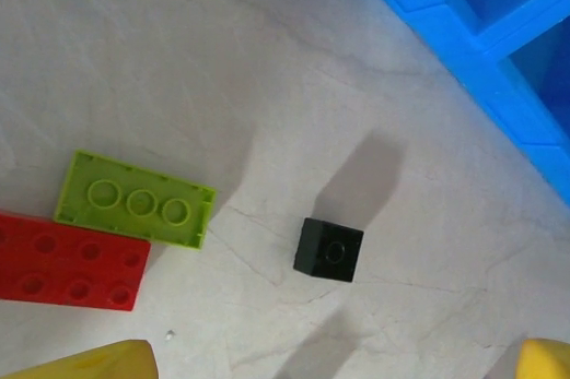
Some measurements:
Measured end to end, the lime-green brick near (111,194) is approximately 6 centimetres.
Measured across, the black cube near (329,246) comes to 4 centimetres.
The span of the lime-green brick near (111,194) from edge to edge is 3 centimetres.
